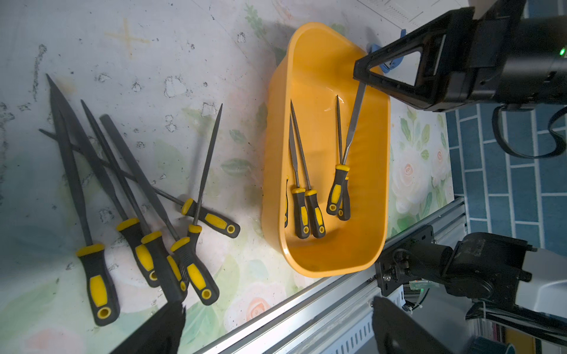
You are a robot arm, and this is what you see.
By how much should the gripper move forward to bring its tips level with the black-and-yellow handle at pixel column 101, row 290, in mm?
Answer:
42 millimeters.
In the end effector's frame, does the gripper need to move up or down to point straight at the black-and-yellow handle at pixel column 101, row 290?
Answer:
Down.
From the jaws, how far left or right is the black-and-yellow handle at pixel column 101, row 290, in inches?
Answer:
Left 5.5 inches.
